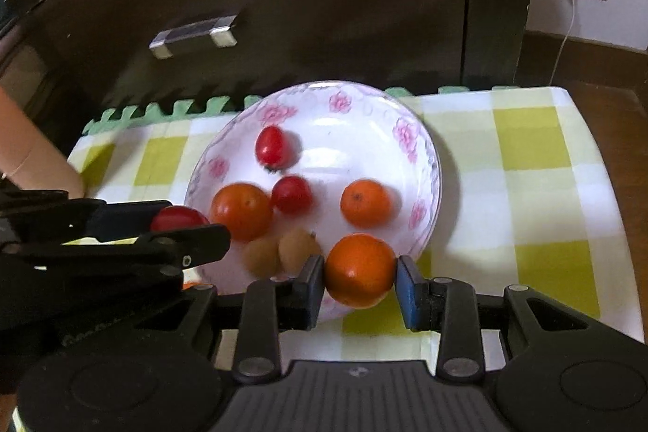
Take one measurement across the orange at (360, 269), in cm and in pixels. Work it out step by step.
Physical size ≈ 3.0 cm
Edge pixels: (360, 234), (360, 308)
Apparent size = 308 - 234 = 74 px
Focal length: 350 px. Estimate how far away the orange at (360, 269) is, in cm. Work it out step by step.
Distance = focal length · physical size / apparent size = 350 · 3.0 / 74 = 14.2 cm
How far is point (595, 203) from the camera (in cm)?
21.4
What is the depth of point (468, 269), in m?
0.215
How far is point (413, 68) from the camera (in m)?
0.286
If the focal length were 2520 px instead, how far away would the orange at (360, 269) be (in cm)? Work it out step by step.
Distance = focal length · physical size / apparent size = 2520 · 3.0 / 74 = 102.2 cm
